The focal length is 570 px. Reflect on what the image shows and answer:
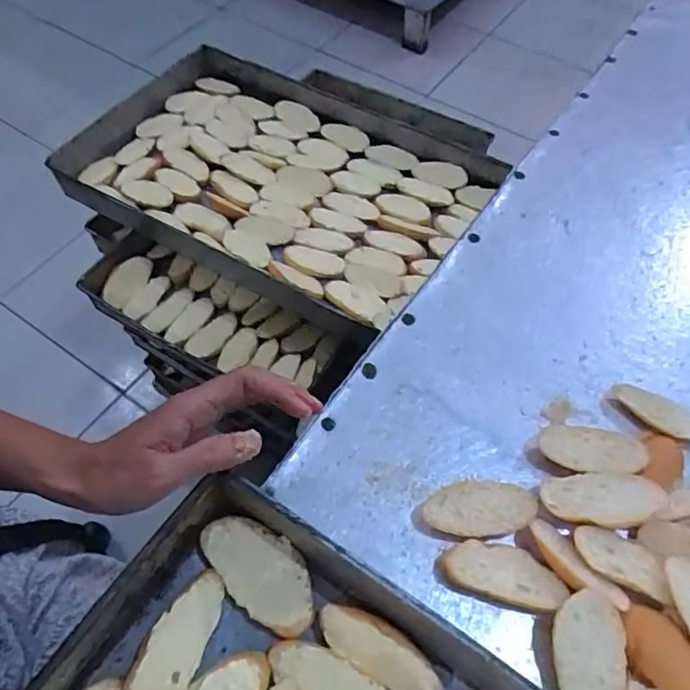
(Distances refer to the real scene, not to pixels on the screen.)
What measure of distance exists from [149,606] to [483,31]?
176.2cm

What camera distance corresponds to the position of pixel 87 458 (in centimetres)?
33.5

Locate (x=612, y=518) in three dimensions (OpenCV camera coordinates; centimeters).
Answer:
(18.6, 12.0, 39.4)

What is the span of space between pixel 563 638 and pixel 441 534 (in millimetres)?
98

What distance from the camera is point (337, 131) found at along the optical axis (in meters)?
0.912

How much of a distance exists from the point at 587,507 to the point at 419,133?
655 mm

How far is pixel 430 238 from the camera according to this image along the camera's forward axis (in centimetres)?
80.1

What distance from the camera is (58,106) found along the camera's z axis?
65.65 inches

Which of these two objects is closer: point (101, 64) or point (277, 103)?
point (277, 103)

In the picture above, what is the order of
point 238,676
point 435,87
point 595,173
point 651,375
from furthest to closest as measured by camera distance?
point 435,87
point 595,173
point 651,375
point 238,676

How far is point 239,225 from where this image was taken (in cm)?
81.0

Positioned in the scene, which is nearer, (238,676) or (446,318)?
(238,676)

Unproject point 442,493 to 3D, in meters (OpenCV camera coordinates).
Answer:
(0.071, 0.108, 0.412)

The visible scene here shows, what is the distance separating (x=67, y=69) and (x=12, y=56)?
0.476 feet

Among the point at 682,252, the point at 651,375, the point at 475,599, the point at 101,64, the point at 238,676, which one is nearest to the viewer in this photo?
the point at 238,676

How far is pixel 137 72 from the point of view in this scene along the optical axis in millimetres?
1733

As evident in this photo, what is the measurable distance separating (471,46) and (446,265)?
1371 mm

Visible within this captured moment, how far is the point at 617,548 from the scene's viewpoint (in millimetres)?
392

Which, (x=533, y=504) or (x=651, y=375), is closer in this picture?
(x=533, y=504)

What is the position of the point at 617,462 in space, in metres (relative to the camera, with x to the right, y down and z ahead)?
(0.203, 0.087, 0.421)

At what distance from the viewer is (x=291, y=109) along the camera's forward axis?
3.077 ft

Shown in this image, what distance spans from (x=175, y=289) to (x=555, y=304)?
549 mm

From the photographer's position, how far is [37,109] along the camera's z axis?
1642 millimetres
